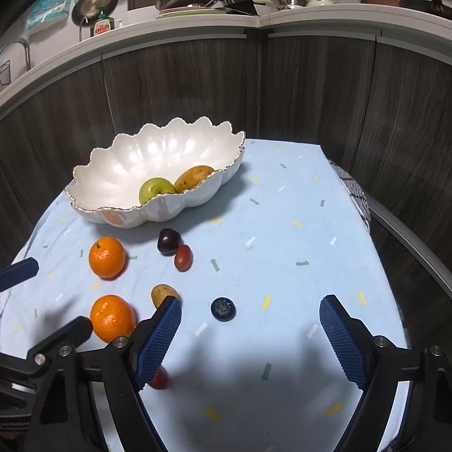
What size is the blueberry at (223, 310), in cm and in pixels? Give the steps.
Real size ≈ 2.2 cm
Edges: (217, 298), (229, 321)
Size in pixels = sqrt((229 - 217)^2 + (321 - 298)^2) = 26 px
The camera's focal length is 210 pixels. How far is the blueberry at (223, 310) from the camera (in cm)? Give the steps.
Depth = focal length * real size / size in pixels = 210 * 2.2 / 26 = 17.8 cm
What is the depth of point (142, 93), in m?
0.398
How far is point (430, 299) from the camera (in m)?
0.294
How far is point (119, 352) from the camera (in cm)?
6.0
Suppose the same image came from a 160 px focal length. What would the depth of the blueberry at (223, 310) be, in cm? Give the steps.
Depth = focal length * real size / size in pixels = 160 * 2.2 / 26 = 13.5 cm
